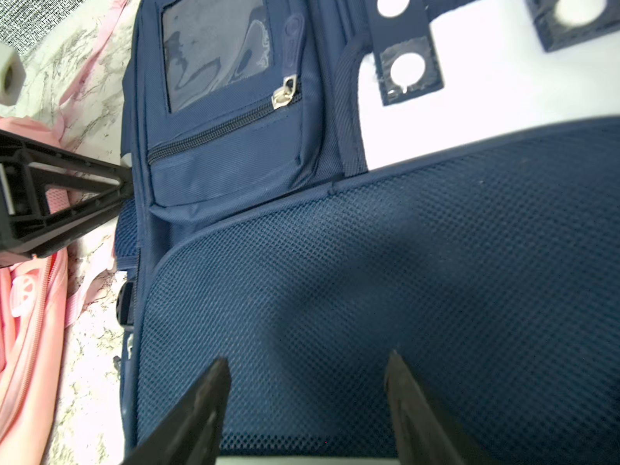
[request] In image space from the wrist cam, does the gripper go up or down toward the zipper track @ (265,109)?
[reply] Up.
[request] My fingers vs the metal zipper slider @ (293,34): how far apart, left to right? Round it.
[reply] Left 1 cm.
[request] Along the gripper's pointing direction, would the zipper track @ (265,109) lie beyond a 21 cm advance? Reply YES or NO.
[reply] NO.
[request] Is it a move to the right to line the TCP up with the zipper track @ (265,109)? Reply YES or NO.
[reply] NO.
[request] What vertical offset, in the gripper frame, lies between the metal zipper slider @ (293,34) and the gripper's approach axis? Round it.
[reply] Up 11 cm.
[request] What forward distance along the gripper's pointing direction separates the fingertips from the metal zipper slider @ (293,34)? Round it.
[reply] 11 cm.
